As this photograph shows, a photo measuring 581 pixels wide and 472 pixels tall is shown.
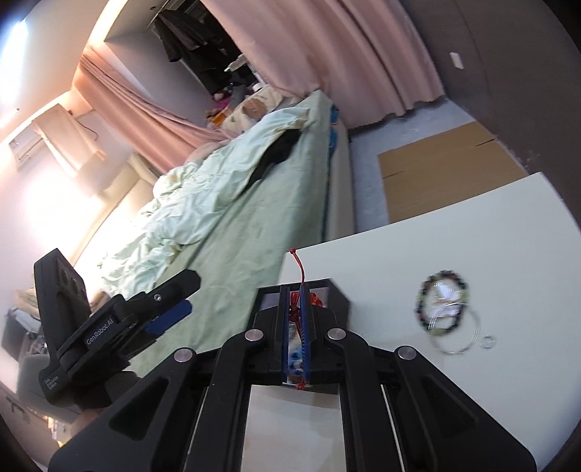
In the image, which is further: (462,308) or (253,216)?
(253,216)

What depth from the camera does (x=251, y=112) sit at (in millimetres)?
1599

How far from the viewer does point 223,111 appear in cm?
166.5

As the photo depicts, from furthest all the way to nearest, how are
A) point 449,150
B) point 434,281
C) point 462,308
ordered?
point 449,150 > point 434,281 > point 462,308

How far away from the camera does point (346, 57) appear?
1.07 metres

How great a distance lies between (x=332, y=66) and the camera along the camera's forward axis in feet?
3.74

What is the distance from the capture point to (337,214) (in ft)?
2.33

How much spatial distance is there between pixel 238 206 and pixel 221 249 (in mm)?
169

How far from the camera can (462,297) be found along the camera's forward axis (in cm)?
17.7

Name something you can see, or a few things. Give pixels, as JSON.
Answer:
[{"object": "red cord bracelet", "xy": [302, 270]}, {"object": "small ring", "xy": [488, 342]}]

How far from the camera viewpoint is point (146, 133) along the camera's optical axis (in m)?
1.75

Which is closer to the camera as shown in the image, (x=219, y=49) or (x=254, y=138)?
(x=254, y=138)

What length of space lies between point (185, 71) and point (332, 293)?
2.89m

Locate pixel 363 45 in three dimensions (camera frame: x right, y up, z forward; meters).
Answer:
(0.437, 1.144, 0.955)

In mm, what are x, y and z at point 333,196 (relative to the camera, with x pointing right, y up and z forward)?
(147, 136, 762)

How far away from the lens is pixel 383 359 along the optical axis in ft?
0.23

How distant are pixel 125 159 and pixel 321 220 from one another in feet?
8.06

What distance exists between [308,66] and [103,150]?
2.19 meters
